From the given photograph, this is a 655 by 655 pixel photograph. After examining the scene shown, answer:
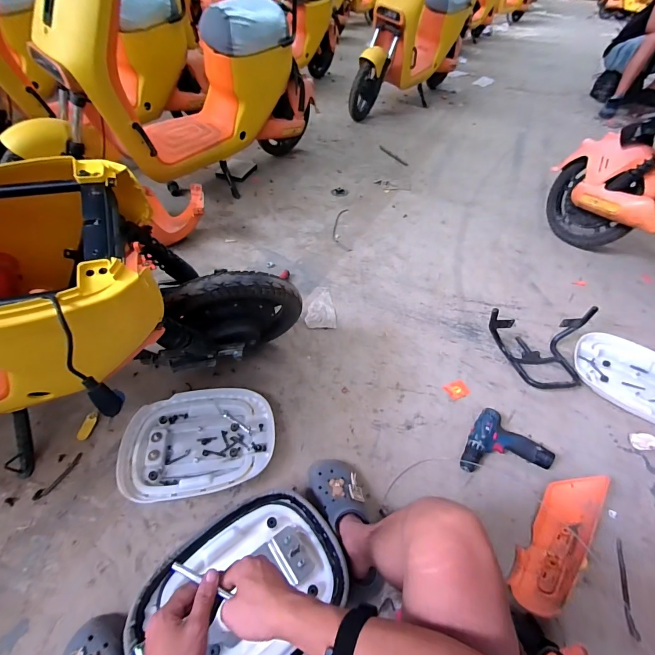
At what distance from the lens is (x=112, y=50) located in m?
1.027

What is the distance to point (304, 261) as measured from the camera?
137.7cm

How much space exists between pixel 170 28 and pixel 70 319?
1874 mm

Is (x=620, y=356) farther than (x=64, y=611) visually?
Yes

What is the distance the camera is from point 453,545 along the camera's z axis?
359 millimetres

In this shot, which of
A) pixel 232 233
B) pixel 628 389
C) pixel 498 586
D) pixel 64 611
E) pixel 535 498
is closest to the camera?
pixel 498 586

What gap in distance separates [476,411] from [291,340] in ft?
1.891

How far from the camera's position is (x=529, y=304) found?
4.083ft

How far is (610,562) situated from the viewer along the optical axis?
28.96 inches

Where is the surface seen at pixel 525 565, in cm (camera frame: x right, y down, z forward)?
(41.3, 49.6, 72.8)

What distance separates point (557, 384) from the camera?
38.74 inches

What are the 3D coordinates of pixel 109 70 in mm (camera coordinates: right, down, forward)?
(-651, -765, 1041)

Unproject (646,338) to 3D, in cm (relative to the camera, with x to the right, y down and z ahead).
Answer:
(108.9, 3.7, 119.0)

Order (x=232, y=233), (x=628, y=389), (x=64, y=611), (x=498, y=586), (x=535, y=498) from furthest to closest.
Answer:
(x=232, y=233), (x=628, y=389), (x=535, y=498), (x=64, y=611), (x=498, y=586)

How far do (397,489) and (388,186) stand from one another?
4.787 ft

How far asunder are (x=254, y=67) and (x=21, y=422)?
1482mm

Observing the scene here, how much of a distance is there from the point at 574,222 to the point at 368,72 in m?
1.528

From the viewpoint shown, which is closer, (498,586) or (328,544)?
(498,586)

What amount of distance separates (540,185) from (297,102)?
4.339 ft

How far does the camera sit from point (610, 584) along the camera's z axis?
71.0 cm

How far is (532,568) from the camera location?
0.721 m

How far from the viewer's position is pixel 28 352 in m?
0.616

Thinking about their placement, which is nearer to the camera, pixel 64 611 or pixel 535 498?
pixel 64 611
